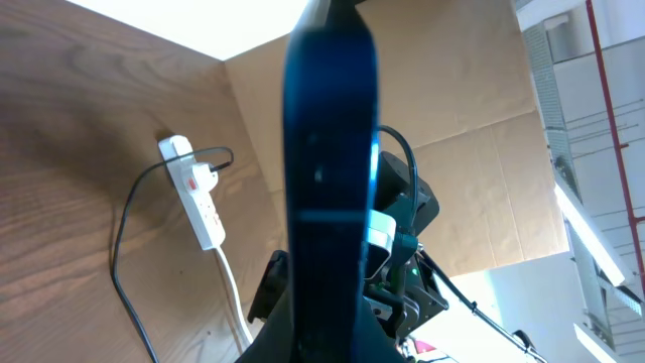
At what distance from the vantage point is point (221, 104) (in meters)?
0.85

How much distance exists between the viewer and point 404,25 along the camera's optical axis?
838 mm

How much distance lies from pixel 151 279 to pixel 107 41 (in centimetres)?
37.3

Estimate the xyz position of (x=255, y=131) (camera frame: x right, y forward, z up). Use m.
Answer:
(-0.206, 0.971, 0.149)

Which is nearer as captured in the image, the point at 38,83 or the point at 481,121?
the point at 38,83

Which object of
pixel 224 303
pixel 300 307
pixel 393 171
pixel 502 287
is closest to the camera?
pixel 300 307

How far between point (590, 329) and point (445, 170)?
361.3 cm

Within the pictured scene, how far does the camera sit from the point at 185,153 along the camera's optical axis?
22.72 inches

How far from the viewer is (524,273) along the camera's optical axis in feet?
10.74

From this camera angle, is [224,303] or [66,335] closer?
[66,335]

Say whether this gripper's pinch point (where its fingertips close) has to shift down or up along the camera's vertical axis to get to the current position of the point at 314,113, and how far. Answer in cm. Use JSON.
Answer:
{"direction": "up", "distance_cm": 4.3}

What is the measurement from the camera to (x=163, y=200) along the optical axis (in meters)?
0.53

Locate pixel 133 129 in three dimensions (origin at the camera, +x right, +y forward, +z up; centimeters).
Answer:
(-29.8, 50.5, 8.1)

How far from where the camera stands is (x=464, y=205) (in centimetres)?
90.6

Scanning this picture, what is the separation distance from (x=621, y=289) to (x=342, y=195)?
382.0 cm

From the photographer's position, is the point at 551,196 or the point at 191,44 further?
the point at 551,196

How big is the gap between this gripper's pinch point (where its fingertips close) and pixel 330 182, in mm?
58

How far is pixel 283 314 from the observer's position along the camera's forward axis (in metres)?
0.07

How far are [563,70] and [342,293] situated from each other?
3215 mm

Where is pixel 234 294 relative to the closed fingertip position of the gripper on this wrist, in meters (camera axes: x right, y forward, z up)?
(-0.170, 0.521, -0.180)

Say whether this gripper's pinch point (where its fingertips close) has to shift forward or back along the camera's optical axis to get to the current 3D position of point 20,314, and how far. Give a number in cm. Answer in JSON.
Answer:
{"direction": "forward", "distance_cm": 19.5}

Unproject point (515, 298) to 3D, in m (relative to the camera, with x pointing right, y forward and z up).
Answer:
(1.955, 3.334, -1.203)

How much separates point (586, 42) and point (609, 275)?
1.92m

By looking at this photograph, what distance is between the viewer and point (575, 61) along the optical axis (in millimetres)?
2486

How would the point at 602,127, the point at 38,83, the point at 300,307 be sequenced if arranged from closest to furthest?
the point at 300,307 → the point at 38,83 → the point at 602,127

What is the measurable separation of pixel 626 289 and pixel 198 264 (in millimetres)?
3593

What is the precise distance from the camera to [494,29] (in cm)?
80.4
